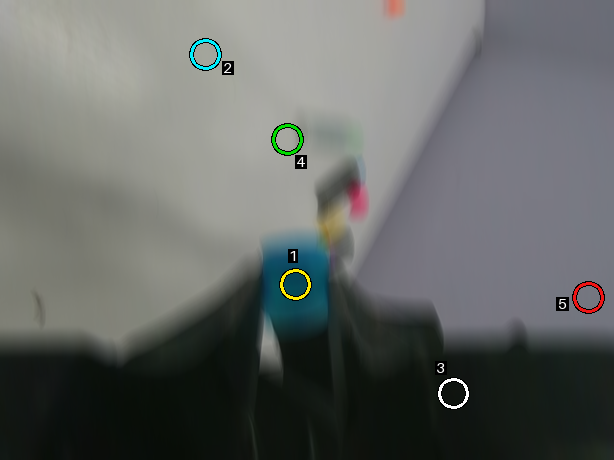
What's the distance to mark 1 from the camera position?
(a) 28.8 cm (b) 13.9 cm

(b) 13.9 cm

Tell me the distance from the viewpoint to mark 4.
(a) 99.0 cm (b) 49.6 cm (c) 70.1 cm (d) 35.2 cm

(d) 35.2 cm

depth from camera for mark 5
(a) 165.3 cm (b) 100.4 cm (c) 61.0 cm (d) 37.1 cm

(c) 61.0 cm

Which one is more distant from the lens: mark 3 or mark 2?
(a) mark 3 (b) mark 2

(b) mark 2

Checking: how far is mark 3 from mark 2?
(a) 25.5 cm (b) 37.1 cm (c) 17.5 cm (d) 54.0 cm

(a) 25.5 cm

